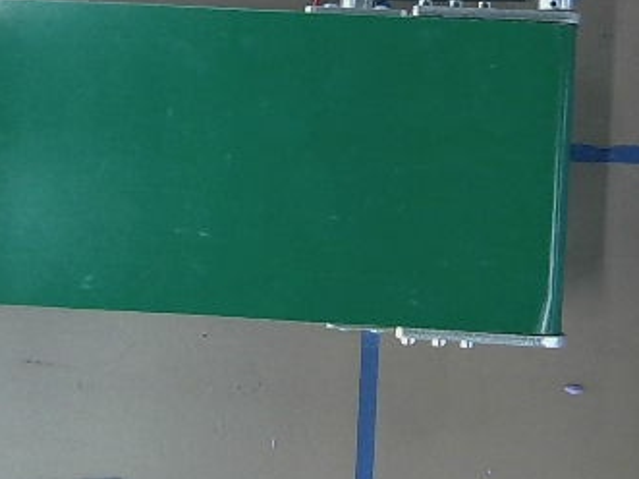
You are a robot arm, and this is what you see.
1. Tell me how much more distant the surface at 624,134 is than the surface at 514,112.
6.9 cm
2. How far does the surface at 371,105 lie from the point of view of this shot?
42.4 cm
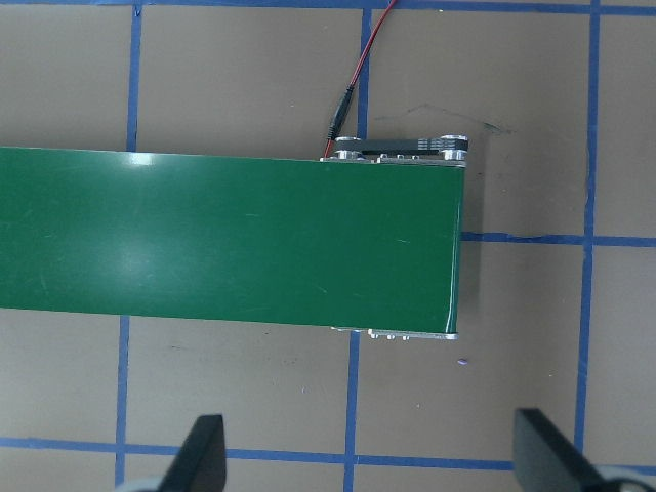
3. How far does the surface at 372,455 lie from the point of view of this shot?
50.1 cm
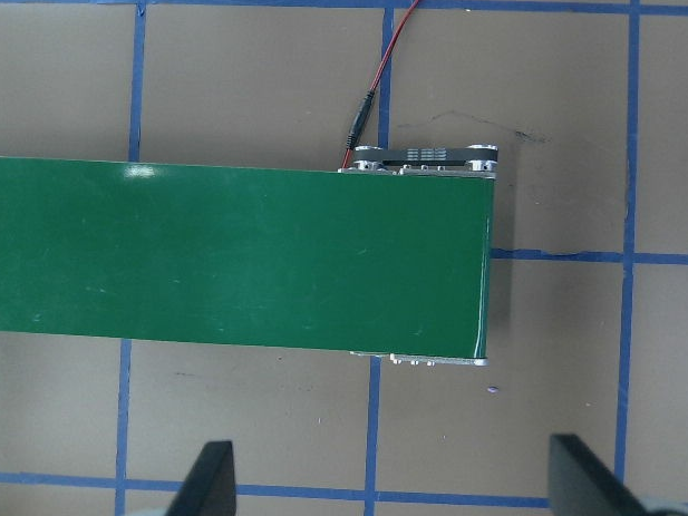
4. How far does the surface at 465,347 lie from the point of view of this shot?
42.5 cm
